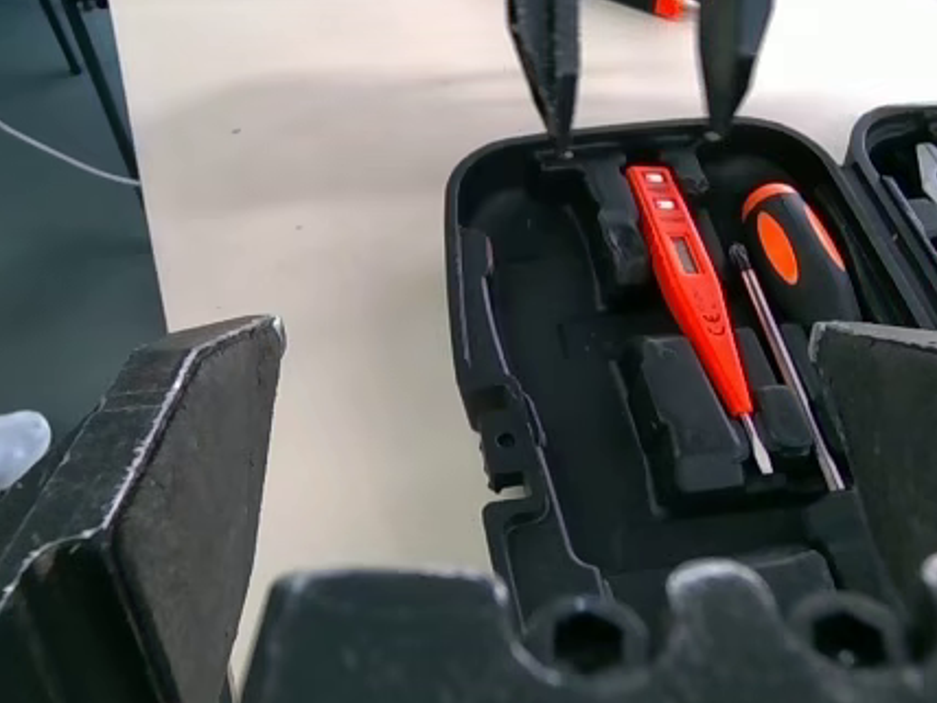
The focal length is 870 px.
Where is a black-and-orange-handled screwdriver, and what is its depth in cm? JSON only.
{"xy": [797, 259], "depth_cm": 27.0}
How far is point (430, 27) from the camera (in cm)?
38.4
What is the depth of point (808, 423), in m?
0.238
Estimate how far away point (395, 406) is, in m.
0.259
